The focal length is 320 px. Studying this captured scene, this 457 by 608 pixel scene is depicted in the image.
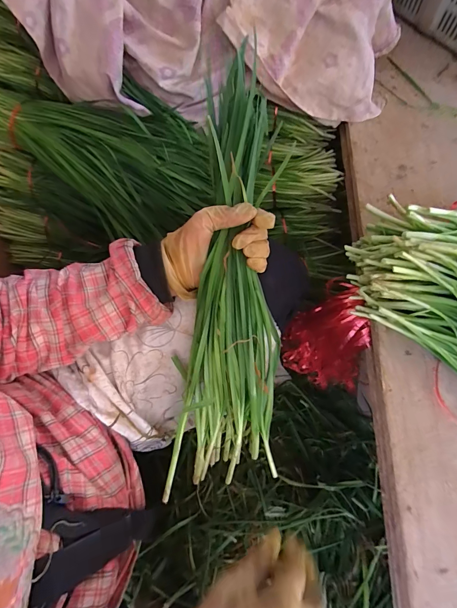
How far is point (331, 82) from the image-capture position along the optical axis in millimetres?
494

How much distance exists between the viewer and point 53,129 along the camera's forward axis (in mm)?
511

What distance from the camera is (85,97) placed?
50.1cm

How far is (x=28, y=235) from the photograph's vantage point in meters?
0.637

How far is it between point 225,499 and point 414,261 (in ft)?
1.463

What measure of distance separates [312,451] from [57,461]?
468 mm

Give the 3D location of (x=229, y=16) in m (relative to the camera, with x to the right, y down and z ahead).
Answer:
(0.002, -0.409, 0.441)

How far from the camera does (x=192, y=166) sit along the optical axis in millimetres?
522

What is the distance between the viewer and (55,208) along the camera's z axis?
0.600 metres

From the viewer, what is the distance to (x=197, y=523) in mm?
481

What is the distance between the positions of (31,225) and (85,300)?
1.366 ft

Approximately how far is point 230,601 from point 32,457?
0.190 meters

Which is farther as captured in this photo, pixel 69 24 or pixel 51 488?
pixel 69 24

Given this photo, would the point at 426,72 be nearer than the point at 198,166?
No

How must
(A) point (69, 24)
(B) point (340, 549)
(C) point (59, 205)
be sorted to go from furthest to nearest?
(C) point (59, 205) > (B) point (340, 549) > (A) point (69, 24)

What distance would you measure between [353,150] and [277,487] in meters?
0.574

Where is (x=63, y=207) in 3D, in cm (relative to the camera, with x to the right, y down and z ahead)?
(-30.5, -18.1, 58.7)

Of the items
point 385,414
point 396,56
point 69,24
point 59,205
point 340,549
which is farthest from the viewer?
point 396,56

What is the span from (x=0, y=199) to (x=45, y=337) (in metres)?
0.446

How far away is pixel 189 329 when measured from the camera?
362 millimetres

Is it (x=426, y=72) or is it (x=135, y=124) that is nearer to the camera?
(x=135, y=124)

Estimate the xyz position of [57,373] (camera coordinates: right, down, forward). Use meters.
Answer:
(-0.186, 0.076, 0.349)

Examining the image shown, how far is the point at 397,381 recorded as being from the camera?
1.202ft
